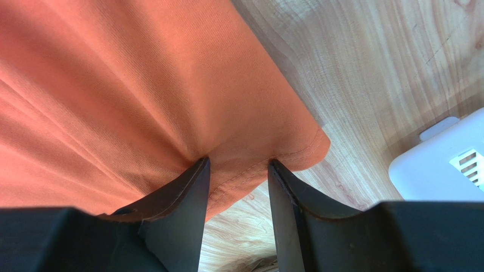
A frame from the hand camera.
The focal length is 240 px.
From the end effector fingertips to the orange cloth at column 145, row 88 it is 6.8 cm.
